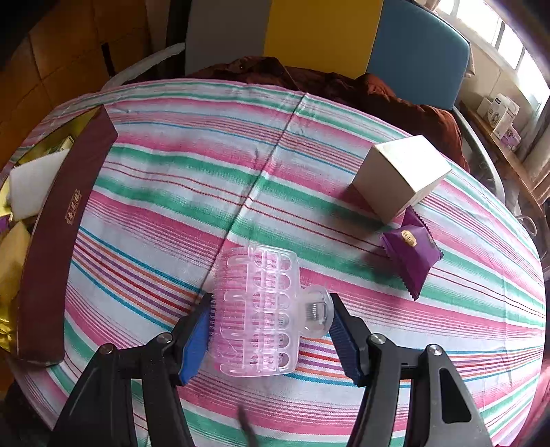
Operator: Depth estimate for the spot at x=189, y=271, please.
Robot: 131 mm
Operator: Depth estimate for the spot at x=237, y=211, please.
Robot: 156 mm
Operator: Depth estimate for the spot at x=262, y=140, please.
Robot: 195 mm
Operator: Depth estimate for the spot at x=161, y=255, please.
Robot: 134 mm
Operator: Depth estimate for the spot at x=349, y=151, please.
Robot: 202 mm
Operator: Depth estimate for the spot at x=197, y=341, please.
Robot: 81 mm
